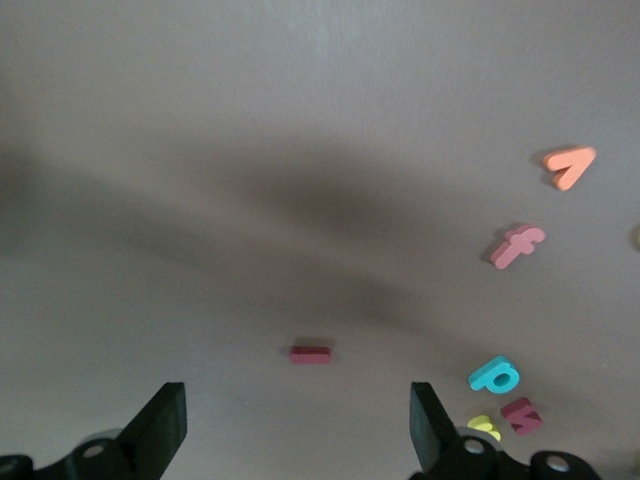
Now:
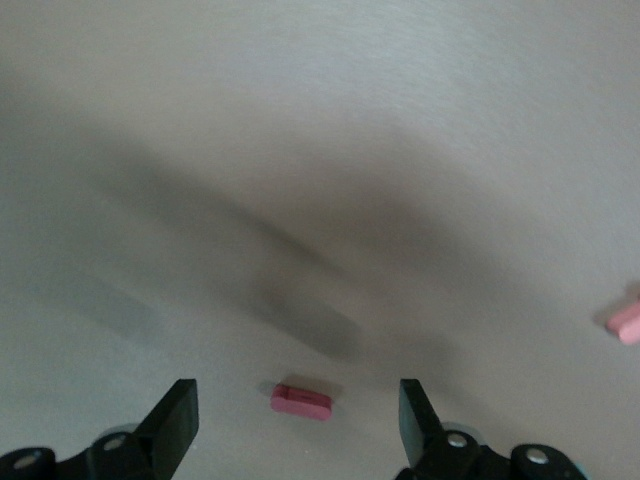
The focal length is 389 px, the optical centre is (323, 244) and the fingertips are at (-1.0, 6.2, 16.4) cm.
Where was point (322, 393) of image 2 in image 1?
[322, 346]
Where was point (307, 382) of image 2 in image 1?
[310, 340]
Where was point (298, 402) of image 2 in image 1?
[307, 355]
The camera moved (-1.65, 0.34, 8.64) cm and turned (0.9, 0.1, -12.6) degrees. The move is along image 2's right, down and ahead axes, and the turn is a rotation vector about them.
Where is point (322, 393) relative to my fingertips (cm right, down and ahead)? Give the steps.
In image 1: (322, 346)
Lens distortion: small
Corrected for the turn = (322, 346) rotated by (-0.9, -0.1, 12.6) degrees = (298, 350)
Shift in y = 350 - 393 = -43 px
Pixels from centre = 350 - 244 = 106 px
Depth = (focal length × move down - pixels from centre × move ahead) / shift = (389 × 0.34 - 106 × 8.64) / (-43) = (132.26 - 915.84) / (-43) = -783.58 / (-43) = 18.2 cm
Right of the camera = (x - centre x) × depth / focal length = (322 - 323) × 18.2 / 389 = 0.0 cm
Down from the camera = (y - centre y) × depth / focal length = (393 - 244) × 18.2 / 389 = 7.0 cm
From the fingertips = (right, down, depth) - fingertips = (0.0, 7.0, 18.2) - (-1.0, 6.2, 16.4) = (1.0, 0.8, 1.8) cm
If I closed now, would that point be between the fingertips? no
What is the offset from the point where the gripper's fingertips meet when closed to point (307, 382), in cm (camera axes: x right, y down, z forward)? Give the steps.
In image 1: (310, 340)
Lens distortion: small
Corrected for the turn = (310, 340) rotated by (-0.9, -0.1, 12.6) degrees = (288, 341)
Shift in y = 341 - 382 = -41 px
Pixels from centre = 341 - 244 = 97 px
Depth = (focal length × move down - pixels from centre × move ahead) / shift = (389 × 0.34 - 97 × 8.64) / (-41) = (132.26 - 838.08) / (-41) = -705.82 / (-41) = 17.2 cm
Right of the camera = (x - centre x) × depth / focal length = (307 - 323) × 17.2 / 389 = -0.7 cm
Down from the camera = (y - centre y) × depth / focal length = (382 - 244) × 17.2 / 389 = 6.1 cm
From the fingertips = (right, down, depth) - fingertips = (-0.7, 6.1, 17.2) - (-1.0, 6.2, 16.4) = (0.3, -0.1, 0.8) cm
If I closed now, would that point be between the fingertips? maybe
